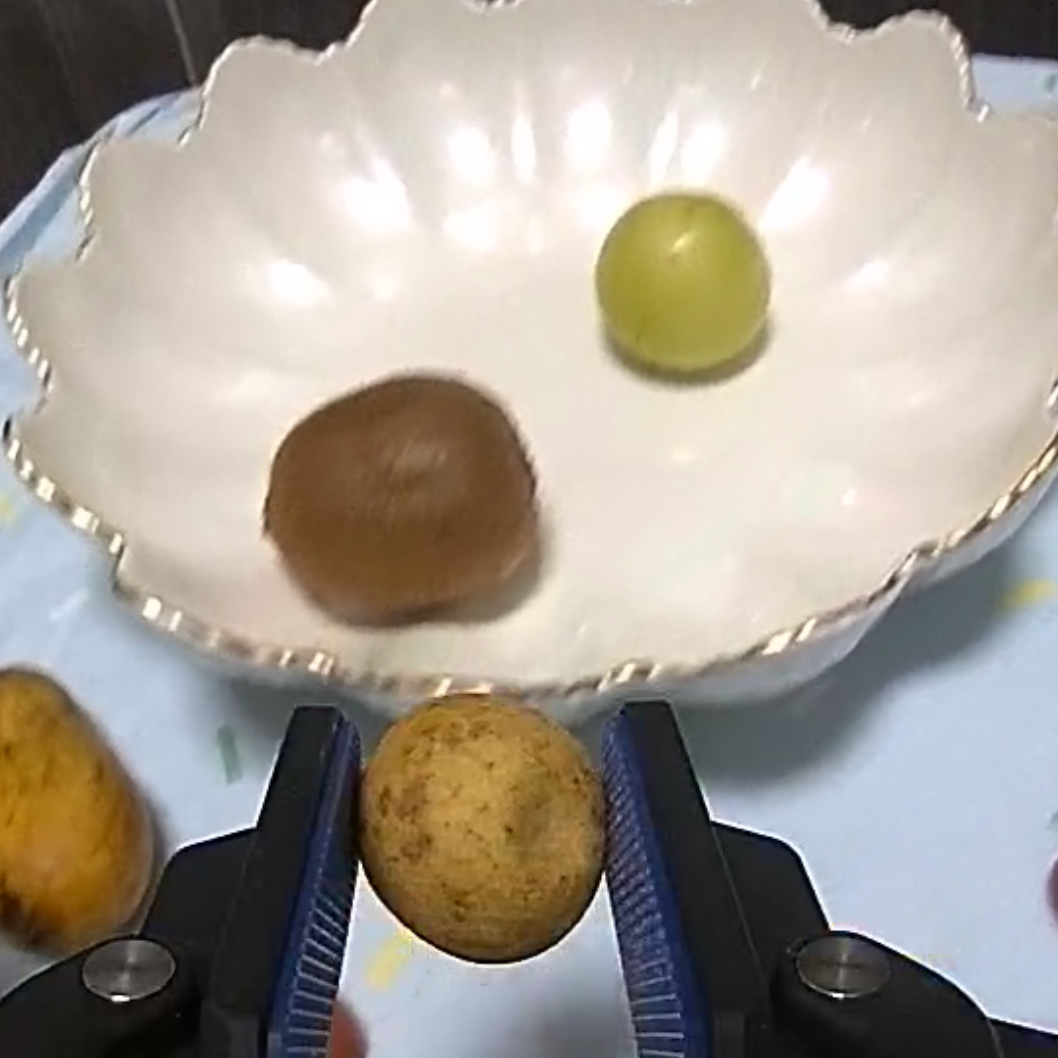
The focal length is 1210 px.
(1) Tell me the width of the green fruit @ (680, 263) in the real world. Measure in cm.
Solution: 4.6
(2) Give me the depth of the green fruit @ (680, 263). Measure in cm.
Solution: 30.8
